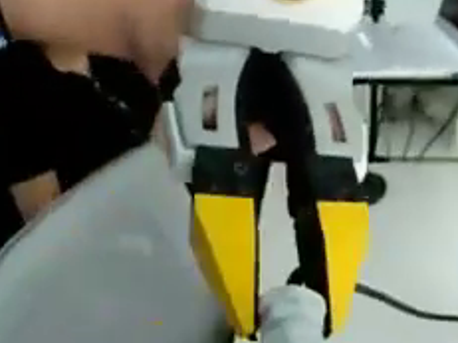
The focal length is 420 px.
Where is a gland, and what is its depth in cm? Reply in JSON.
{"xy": [296, 324], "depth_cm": 11.5}
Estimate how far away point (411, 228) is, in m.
0.478
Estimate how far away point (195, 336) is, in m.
0.344
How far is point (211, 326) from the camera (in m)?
0.364
